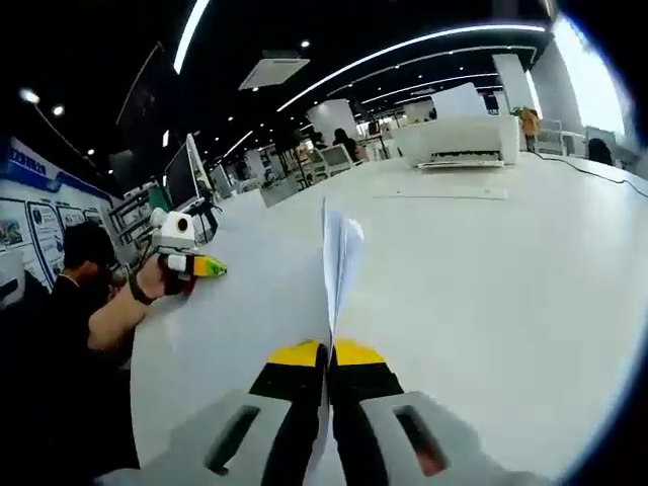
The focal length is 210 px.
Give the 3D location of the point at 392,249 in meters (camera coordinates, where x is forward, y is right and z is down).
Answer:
(0.252, 0.082, 0.005)

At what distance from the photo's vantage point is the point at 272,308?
22.3 cm

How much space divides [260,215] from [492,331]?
28.77 inches

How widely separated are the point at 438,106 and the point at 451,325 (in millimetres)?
914

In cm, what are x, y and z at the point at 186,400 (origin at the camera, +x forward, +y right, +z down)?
(12.3, -12.5, 14.0)

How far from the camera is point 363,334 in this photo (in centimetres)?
15.4

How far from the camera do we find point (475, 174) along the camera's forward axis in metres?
0.406

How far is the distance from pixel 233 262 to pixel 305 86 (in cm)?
505.7

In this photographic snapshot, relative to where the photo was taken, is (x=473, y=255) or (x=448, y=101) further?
(x=448, y=101)

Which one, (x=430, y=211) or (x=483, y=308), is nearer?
(x=483, y=308)

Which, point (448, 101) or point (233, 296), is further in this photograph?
point (448, 101)

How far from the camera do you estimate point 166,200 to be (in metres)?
1.243

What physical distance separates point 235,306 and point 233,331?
1.94 inches

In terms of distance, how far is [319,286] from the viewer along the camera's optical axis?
0.772 feet

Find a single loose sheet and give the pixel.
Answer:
(332, 265)

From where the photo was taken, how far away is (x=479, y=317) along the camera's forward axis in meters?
0.123

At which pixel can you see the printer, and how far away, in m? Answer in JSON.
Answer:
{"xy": [461, 142], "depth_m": 0.493}

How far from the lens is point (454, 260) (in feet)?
0.626

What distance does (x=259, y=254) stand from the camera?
1.248 ft
